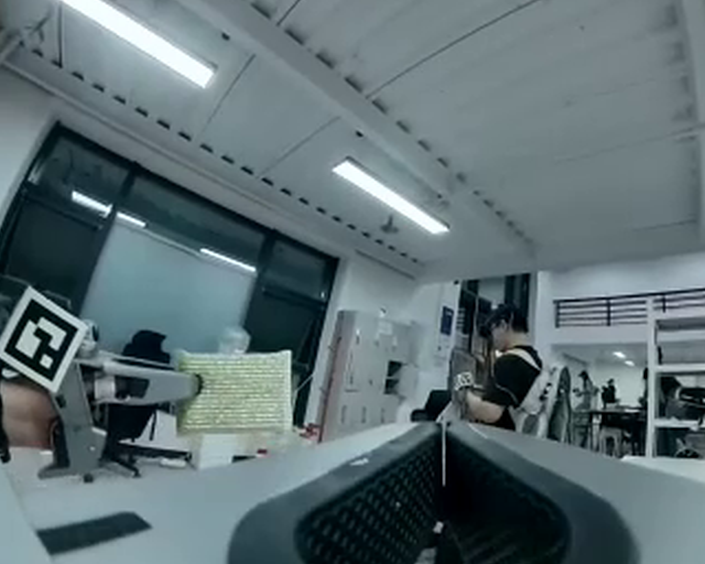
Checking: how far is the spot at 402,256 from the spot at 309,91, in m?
3.033 m

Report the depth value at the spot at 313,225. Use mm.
4025 mm

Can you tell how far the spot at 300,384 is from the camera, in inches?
166.6 in

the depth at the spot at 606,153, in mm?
1811 mm

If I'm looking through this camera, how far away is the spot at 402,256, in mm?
4698 mm

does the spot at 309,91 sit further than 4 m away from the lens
No

